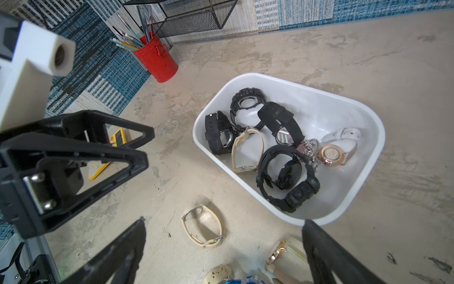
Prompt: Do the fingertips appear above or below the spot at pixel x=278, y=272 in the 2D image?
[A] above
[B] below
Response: A

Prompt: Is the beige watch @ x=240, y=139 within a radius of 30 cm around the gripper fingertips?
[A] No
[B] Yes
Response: B

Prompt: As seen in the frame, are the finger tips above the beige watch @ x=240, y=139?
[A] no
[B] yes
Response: A

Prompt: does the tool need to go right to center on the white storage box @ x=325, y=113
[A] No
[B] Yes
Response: B

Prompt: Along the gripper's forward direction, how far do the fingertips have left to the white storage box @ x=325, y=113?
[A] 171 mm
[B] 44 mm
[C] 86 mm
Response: A

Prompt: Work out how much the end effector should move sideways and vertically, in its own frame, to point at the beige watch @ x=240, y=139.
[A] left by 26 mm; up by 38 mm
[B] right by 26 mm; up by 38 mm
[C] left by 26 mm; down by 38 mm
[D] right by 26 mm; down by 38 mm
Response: D

